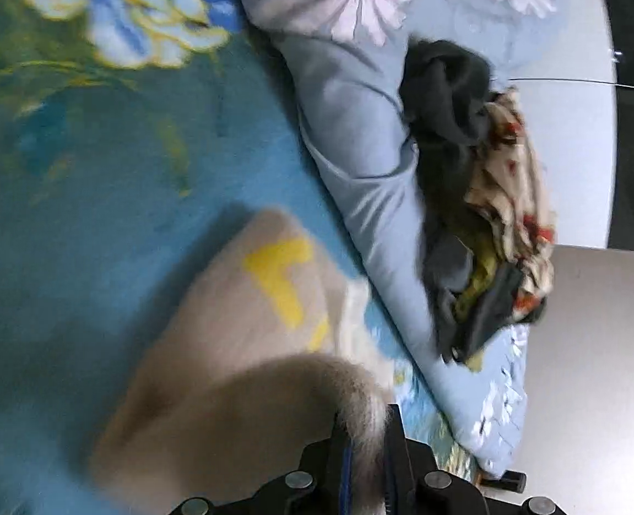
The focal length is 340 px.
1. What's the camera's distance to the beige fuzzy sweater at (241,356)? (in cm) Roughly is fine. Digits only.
18
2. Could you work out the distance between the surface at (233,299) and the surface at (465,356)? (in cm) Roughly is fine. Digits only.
34
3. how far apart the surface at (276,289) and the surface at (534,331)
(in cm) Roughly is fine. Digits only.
255
